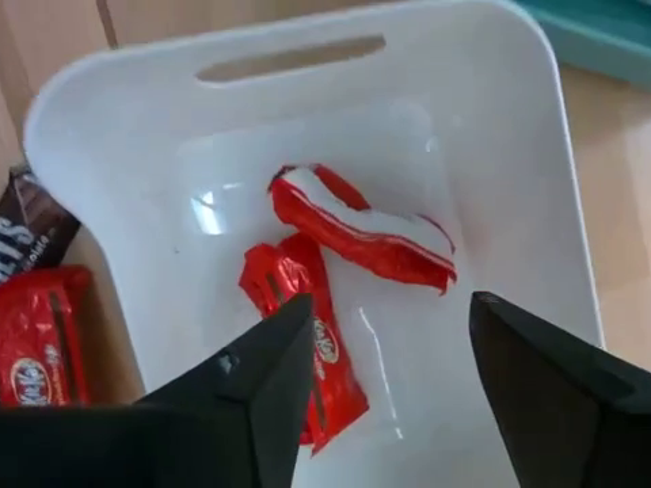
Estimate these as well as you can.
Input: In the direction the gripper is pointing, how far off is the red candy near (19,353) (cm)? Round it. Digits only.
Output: 4
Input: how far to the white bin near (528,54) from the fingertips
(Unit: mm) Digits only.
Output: 81
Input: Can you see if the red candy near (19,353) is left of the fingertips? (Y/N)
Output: Y
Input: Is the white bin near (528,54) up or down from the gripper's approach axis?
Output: up
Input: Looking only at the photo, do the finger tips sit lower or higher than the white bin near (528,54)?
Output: lower
